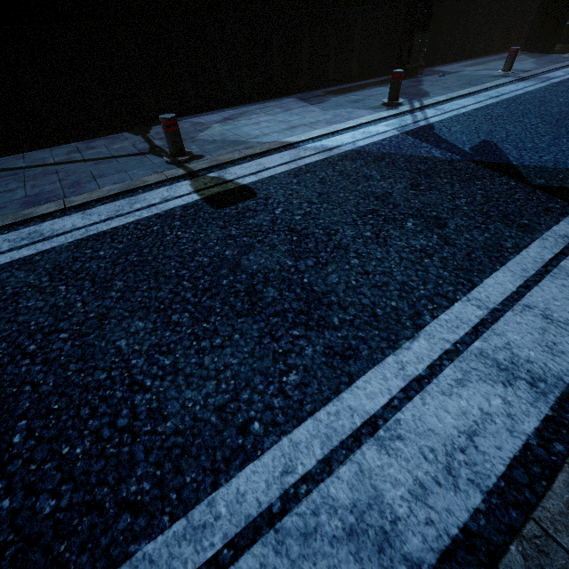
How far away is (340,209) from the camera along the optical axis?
3.06 meters

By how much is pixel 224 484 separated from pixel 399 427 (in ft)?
2.91

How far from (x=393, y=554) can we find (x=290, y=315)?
129cm

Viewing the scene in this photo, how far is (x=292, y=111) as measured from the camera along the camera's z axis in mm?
6348

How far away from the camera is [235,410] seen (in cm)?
154

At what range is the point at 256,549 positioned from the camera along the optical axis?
113cm

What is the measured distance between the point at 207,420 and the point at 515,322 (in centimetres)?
201

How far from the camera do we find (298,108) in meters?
6.51

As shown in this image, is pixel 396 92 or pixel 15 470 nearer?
pixel 15 470

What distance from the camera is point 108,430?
1.49 meters

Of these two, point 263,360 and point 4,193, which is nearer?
point 263,360

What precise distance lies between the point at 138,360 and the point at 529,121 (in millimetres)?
6970

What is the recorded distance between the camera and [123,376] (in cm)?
172

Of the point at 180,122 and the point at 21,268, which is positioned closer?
the point at 21,268

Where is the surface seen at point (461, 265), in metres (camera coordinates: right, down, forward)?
(1.44, -0.15, 2.31)

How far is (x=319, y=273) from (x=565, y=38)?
19482mm

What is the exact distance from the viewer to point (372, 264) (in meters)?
2.37

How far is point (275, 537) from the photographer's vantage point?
115cm

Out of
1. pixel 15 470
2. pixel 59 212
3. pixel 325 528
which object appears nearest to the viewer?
pixel 325 528

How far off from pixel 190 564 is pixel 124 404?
832mm

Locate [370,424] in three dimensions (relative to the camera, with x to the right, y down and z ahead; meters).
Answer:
(0.44, 0.71, 1.45)

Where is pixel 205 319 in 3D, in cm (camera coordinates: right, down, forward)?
(-56, 25, 202)

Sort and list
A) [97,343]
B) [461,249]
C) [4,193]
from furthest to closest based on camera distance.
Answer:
[4,193], [461,249], [97,343]
